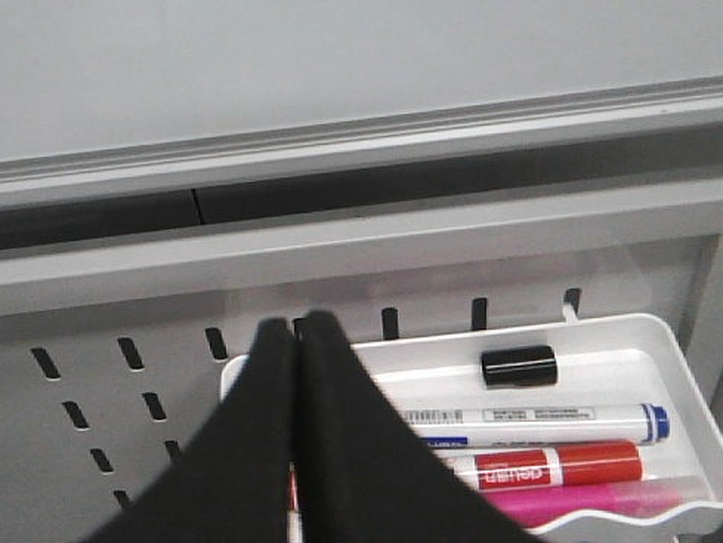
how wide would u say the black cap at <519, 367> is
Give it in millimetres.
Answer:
17 mm
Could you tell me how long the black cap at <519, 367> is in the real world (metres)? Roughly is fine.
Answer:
0.03 m
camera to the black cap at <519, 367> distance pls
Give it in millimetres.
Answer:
320 mm
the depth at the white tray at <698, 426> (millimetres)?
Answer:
285 mm
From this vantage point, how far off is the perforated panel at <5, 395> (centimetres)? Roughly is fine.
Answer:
35 cm
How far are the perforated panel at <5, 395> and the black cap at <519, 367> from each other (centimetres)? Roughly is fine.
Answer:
24 cm
